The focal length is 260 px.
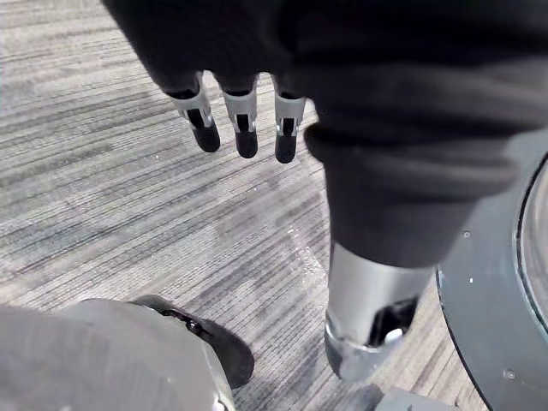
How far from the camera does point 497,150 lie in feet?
0.155

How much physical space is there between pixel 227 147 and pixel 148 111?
5.52 inches

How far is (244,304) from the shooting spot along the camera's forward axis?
41.0 centimetres

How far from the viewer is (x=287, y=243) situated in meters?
0.470

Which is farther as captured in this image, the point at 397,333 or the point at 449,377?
the point at 449,377

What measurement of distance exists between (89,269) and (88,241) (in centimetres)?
3.9

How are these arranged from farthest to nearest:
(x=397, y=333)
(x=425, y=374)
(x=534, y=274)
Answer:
1. (x=425, y=374)
2. (x=534, y=274)
3. (x=397, y=333)

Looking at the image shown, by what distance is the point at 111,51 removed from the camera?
17.43 inches

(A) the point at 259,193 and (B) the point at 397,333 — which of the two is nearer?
(B) the point at 397,333

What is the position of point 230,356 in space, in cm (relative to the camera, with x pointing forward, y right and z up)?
(37.5, -7.1, -20.7)

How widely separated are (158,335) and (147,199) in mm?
316

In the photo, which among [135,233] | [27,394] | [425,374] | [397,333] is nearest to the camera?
[397,333]

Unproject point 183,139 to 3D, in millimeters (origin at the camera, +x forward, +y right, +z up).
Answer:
(449, -167, 129)

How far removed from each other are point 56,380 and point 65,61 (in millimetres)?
503

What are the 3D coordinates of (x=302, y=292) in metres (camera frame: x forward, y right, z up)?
(0.455, 0.040, -0.139)

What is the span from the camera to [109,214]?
14.74 inches

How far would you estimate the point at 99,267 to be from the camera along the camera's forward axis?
352 mm

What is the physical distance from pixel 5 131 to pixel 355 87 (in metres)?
0.508

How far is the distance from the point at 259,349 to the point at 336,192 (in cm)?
40.2

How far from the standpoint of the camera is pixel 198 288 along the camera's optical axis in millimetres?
391

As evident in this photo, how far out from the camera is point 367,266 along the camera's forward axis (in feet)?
0.234

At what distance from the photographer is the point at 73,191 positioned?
36.6cm

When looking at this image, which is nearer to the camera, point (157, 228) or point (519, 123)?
point (519, 123)
